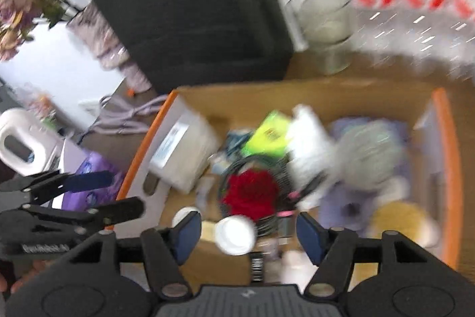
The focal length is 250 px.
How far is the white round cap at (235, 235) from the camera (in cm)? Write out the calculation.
True size ≈ 4.1 cm
Edge pixels: (235, 215), (235, 255)
Apparent size = 255 - 215 = 40 px
Distance from the camera = focal length * true size / apparent size = 250 * 4.1 / 40 = 25.6 cm
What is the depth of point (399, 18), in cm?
23.1
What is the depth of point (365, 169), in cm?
20.2
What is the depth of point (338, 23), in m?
0.289
